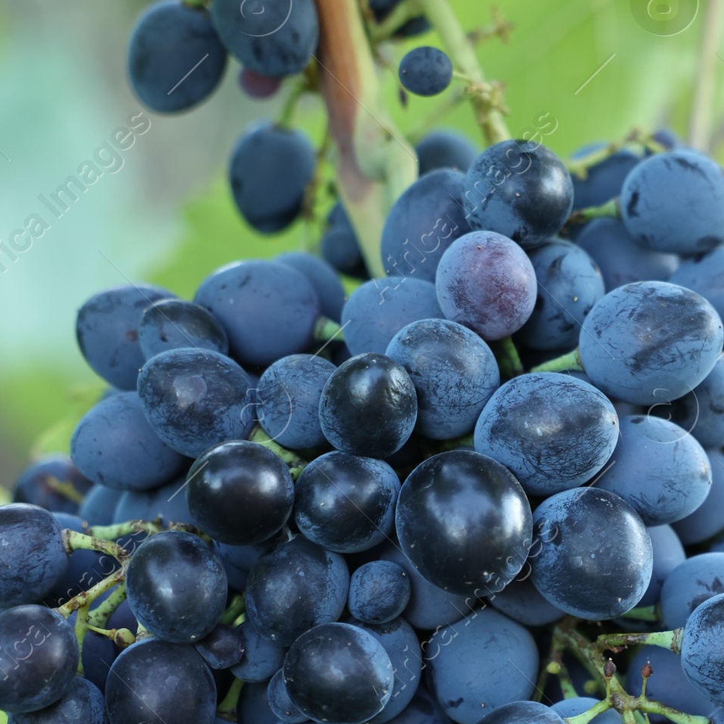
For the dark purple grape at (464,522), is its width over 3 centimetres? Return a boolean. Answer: false
